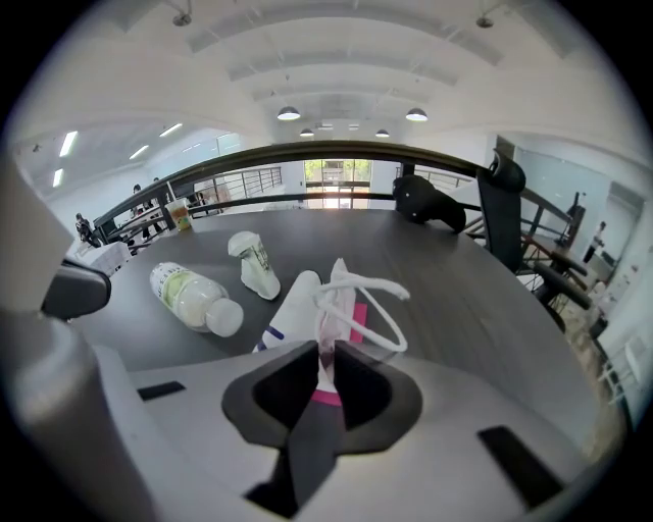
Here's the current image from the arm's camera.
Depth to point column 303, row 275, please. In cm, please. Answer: Around 19.8 cm
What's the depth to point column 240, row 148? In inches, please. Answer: Around 143.1 in
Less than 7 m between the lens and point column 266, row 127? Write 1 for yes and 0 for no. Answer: 1
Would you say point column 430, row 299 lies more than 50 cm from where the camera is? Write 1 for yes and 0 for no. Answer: 0
